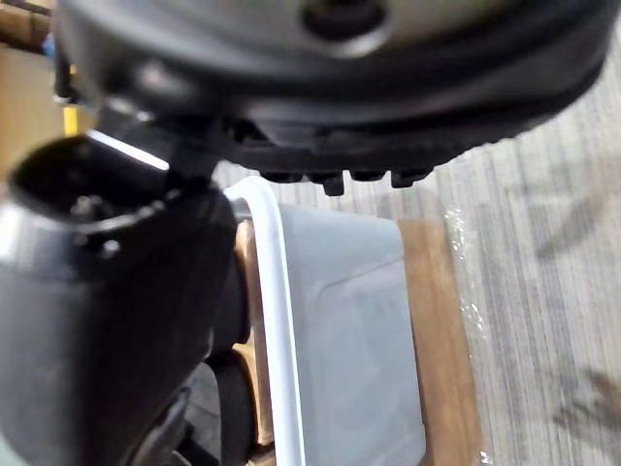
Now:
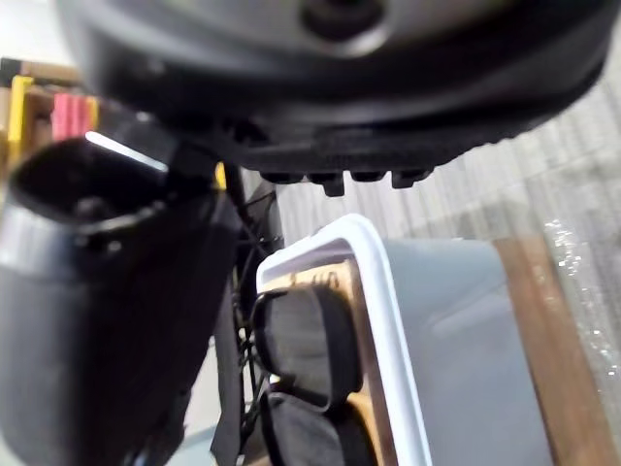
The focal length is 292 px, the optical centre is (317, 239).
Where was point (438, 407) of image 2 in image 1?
[314, 358]
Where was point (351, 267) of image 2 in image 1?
[248, 228]
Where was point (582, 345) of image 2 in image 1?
[462, 317]
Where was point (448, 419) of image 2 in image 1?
[324, 369]
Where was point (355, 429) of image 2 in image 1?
[237, 376]
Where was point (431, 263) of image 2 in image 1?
[328, 232]
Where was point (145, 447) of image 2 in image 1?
on the gripper
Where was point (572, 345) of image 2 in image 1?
[453, 316]
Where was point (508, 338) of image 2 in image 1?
[396, 306]
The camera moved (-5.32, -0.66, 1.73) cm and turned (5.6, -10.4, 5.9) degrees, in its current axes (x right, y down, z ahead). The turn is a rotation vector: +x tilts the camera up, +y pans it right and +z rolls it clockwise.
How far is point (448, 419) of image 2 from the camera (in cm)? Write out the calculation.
Same point in image 1: (324, 369)
Lens distortion: small
Without the rotation = (324, 369) rotated by (-5.6, 10.4, -5.9) degrees = (396, 405)
Disparity in x = 396 - 448 = -52 px
Pixels from centre = 396 - 317 = 79 px
Depth = (focal length * move right - pixels from centre * move ahead) / disparity = (292 * (-5.32) - 79 * 1.73) / (-52) = (-1553.44 - 136.67) / (-52) = -1690.11 / (-52) = 32.5 cm
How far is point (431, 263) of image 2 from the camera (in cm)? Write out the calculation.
Same point in image 1: (328, 232)
Lens distortion: small
Without the rotation = (328, 232) rotated by (-5.6, 10.4, -5.9) degrees = (383, 257)
Disparity in x = 383 - 431 = -48 px
Pixels from centre = 383 - 317 = 66 px
Depth = (focal length * move right - pixels from centre * move ahead) / disparity = (292 * (-5.32) - 66 * 1.73) / (-48) = (-1553.44 - 114.18) / (-48) = -1667.62 / (-48) = 34.7 cm
